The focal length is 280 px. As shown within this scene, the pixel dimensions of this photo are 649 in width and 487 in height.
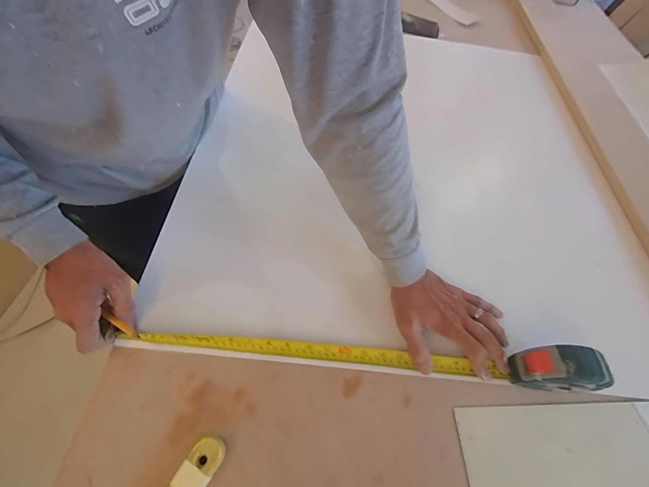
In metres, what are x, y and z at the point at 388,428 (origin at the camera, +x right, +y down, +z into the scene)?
(0.080, 0.232, 0.354)

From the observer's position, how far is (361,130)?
300 mm

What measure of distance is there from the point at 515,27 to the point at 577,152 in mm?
589

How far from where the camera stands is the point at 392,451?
0.341m

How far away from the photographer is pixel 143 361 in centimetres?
36.8

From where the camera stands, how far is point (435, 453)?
1.119 feet

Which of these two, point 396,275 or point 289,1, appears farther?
point 396,275

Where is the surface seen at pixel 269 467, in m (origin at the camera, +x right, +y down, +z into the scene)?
(-0.063, 0.255, 0.323)

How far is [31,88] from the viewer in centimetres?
20.9

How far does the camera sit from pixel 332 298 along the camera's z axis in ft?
1.451

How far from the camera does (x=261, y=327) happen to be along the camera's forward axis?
1.334 feet

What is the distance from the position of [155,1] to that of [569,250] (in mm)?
792

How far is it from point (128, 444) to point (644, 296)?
809 millimetres

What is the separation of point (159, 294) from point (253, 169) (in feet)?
0.903

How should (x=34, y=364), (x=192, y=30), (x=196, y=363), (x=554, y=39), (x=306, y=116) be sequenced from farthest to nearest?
(x=34, y=364)
(x=554, y=39)
(x=196, y=363)
(x=306, y=116)
(x=192, y=30)

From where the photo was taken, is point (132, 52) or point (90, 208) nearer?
point (132, 52)

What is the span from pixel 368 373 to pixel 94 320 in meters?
0.353

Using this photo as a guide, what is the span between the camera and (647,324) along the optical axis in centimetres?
47.8

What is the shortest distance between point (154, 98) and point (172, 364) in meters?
0.313

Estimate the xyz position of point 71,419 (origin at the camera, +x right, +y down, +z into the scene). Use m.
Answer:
(-1.048, 0.729, 1.172)

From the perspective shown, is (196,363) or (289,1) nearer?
(289,1)

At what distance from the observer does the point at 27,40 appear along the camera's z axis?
181 mm

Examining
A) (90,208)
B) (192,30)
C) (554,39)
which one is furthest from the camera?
(554,39)
